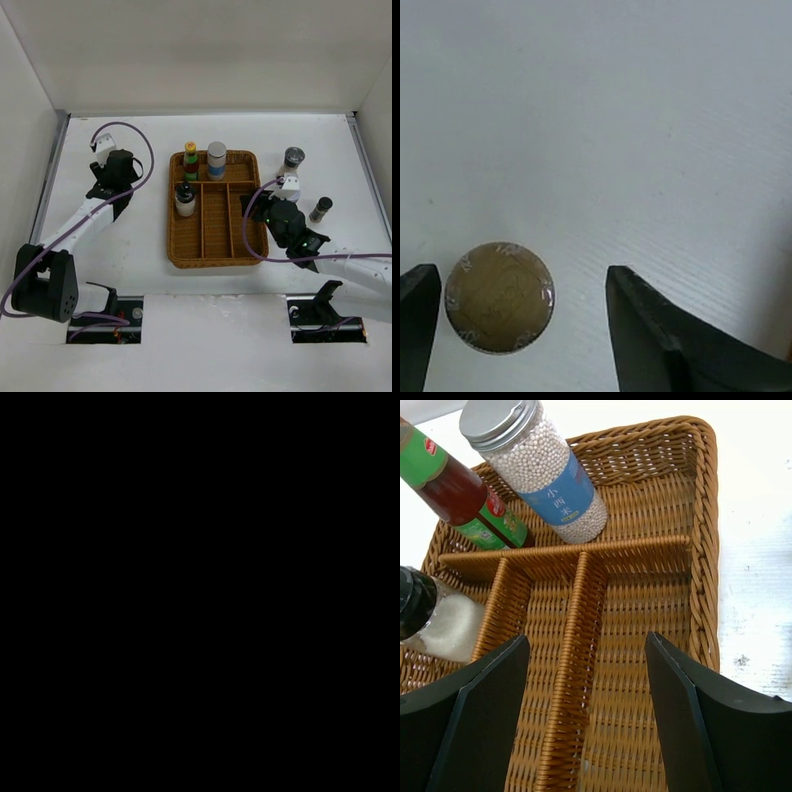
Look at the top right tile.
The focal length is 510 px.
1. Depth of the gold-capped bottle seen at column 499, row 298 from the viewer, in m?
0.125 metres
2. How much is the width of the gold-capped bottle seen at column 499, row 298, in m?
0.027 metres
